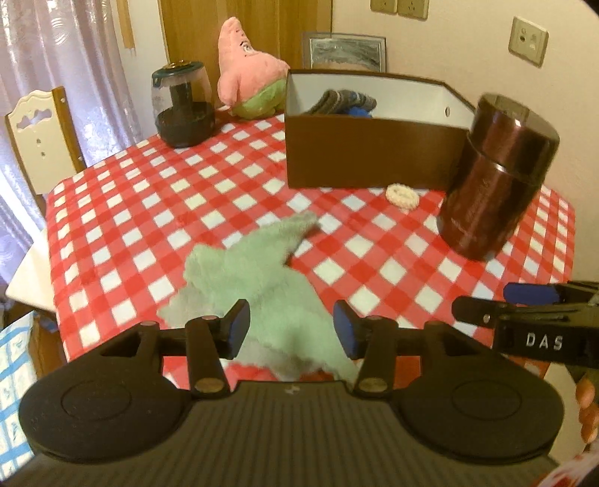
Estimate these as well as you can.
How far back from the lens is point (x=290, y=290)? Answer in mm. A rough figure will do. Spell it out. two hundred seventy-six millimetres
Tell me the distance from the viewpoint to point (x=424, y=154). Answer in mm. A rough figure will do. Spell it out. three hundred fifty-one millimetres
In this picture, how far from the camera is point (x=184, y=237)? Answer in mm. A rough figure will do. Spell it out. three hundred fifty millimetres
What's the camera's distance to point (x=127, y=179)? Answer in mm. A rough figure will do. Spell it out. four hundred forty-five millimetres
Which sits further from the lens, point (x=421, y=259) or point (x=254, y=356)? point (x=421, y=259)
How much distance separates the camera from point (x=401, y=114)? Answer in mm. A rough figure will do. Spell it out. five hundred forty-two millimetres
